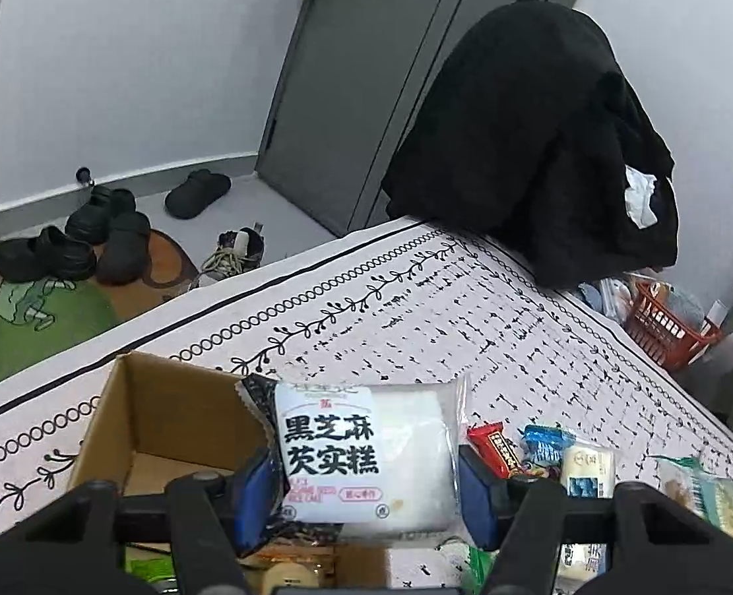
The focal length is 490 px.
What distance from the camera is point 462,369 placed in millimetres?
460

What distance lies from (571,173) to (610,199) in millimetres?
106

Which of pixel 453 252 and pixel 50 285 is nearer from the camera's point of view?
pixel 453 252

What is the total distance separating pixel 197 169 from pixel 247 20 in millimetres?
483

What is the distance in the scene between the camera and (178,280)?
3.587 feet

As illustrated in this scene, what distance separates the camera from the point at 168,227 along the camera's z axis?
1253mm

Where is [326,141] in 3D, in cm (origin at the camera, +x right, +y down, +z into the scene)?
(-11.9, -47.2, 143.0)

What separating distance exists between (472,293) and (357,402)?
1.456ft

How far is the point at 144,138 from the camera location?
1222 mm

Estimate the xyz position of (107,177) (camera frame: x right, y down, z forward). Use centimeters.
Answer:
(-71.1, -34.3, 119.9)

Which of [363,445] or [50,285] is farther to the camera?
[50,285]

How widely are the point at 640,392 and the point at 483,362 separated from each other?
23.1 centimetres

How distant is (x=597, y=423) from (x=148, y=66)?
4.120ft

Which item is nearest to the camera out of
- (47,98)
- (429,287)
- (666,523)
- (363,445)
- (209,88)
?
(666,523)

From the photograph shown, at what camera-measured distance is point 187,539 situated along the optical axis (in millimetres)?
71

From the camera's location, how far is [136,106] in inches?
44.81

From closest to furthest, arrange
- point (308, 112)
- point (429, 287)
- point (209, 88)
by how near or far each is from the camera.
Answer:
point (429, 287)
point (209, 88)
point (308, 112)

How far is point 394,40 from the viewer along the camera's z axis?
3.911ft

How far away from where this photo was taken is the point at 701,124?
0.799 m

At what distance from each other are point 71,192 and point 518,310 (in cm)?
113.0

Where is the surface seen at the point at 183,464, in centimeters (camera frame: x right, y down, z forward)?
(-12.2, 10.9, 29.7)

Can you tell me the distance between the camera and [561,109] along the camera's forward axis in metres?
0.538

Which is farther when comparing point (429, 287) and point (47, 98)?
point (47, 98)
